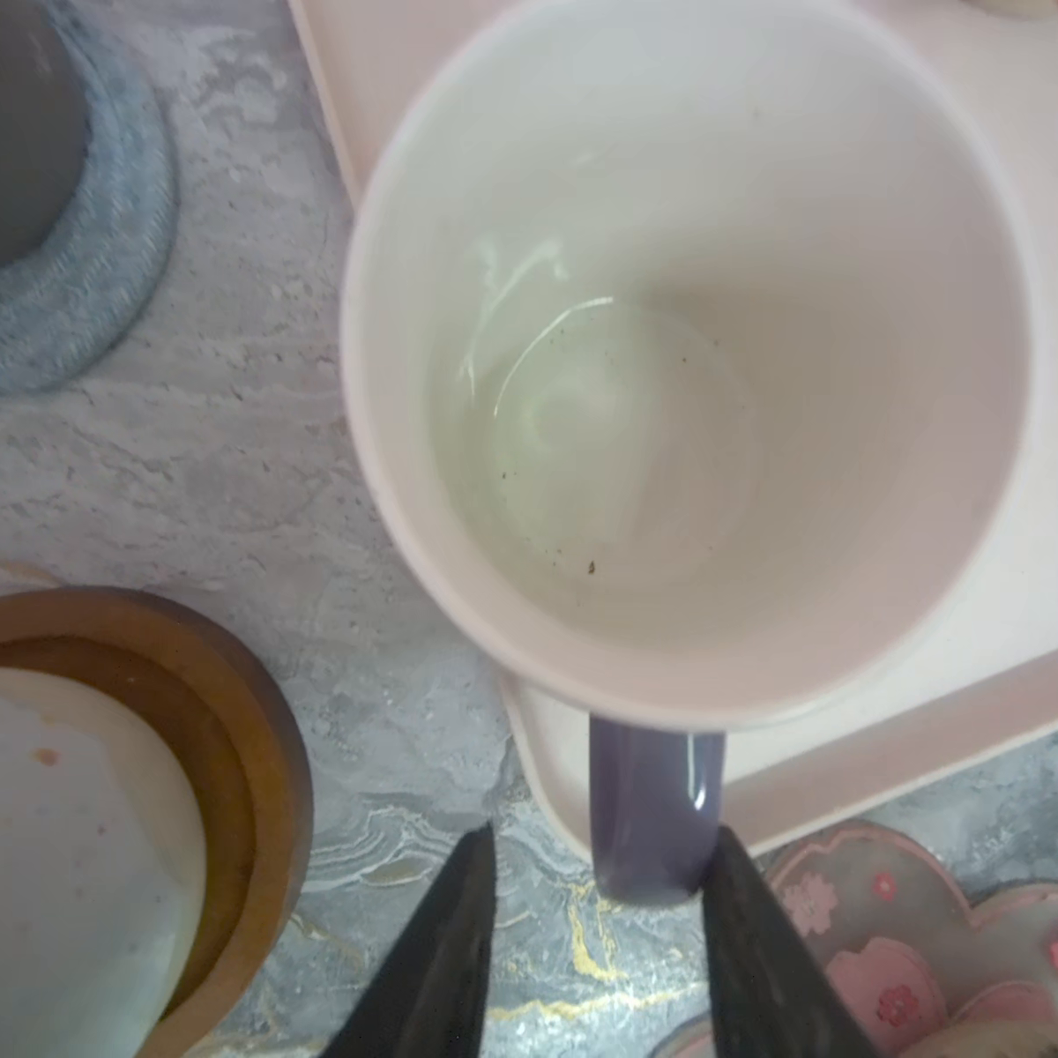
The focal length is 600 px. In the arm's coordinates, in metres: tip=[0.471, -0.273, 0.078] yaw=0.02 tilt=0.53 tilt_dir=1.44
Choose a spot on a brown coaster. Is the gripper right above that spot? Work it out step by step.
Brown coaster: pixel (120, 641)
Where the gripper would land: (593, 863)
Error right in the image ≈ -0.106 m
Error up in the image ≈ 0.027 m
Image right, in the arm's axes = (cos(yaw), sin(yaw)) = (cos(0.02), sin(0.02)) = (1.000, 0.020)
Image up, in the arm's axes = (-sin(yaw), cos(yaw)) = (-0.020, 1.000)
Move = error right × image right + error up × image up = -0.106 × (1.000, 0.020) + 0.027 × (-0.020, 1.000) = (-0.107, 0.025) m
Target = tip + move = (0.471, -0.273) + (-0.107, 0.025) = (0.364, -0.248) m
Length of the move = √((-0.107)² + 0.025²) = 0.110 m
Lined up (within 0.02 m)? 0.110 ≥ 0.02, so no
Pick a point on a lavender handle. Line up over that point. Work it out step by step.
Lavender handle: pixel (654, 846)
Where the gripper would land: (593, 863)
Error right in the image ≈ 0.007 m
Error up in the image ≈ 0.008 m
Image right, in the arm's axes = (cos(yaw), sin(yaw)) = (cos(0.02), sin(0.02)) = (1.000, 0.020)
Image up, in the arm's axes = (-sin(yaw), cos(yaw)) = (-0.020, 1.000)
Move = error right × image right + error up × image up = 0.007 × (1.000, 0.020) + 0.008 × (-0.020, 1.000) = (0.007, 0.008) m
Target = tip + move = (0.471, -0.273) + (0.007, 0.008) = (0.478, -0.265) m
Length of the move = √(0.007² + 0.008²) = 0.011 m
Lined up already (within 0.02 m)? 0.011 < 0.02, so yes
